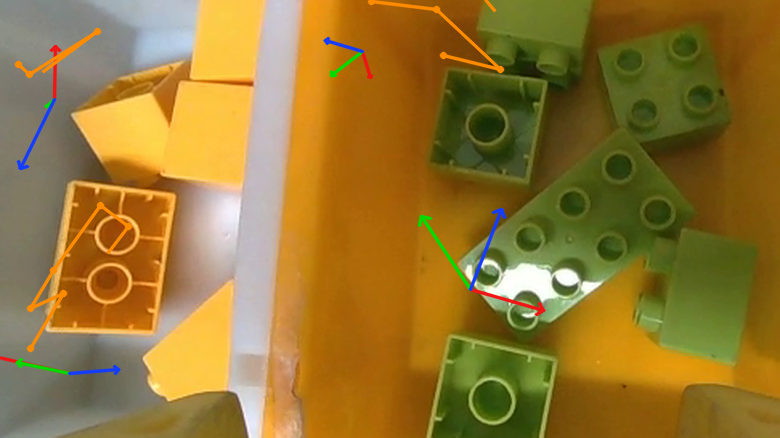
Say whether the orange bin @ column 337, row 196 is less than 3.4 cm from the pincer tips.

no

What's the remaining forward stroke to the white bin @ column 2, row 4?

approximately 12.6 cm

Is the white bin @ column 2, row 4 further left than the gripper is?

yes

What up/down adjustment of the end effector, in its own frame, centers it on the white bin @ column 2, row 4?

up 4.0 cm

